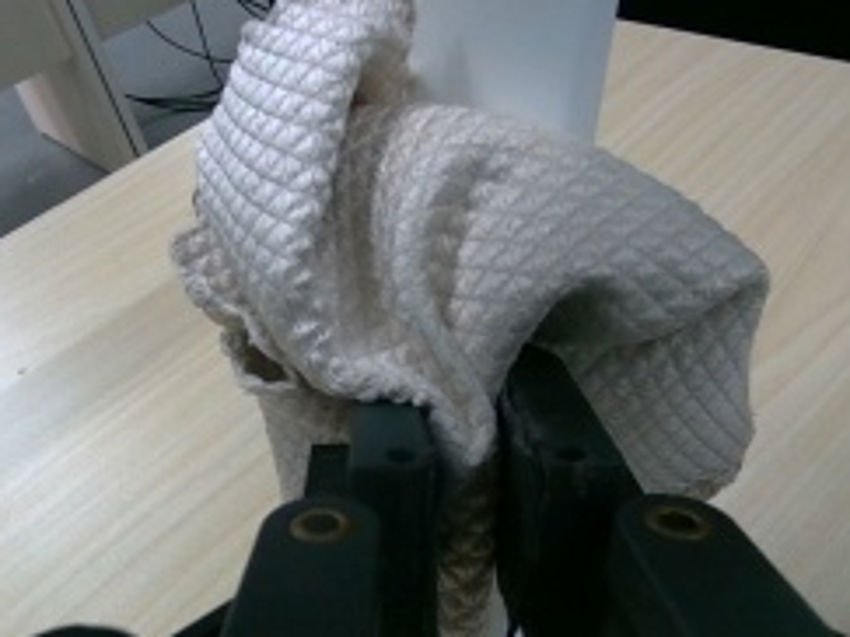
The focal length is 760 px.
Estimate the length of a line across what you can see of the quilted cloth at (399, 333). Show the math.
Physical size: about 6.4 cm
Endpoints: (274, 449), (599, 151)
Apparent size = sqrt((599 - 274)^2 + (449 - 151)^2) = 441 px
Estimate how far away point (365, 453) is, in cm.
7.9
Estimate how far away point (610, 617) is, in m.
0.07
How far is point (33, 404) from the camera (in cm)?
31.2
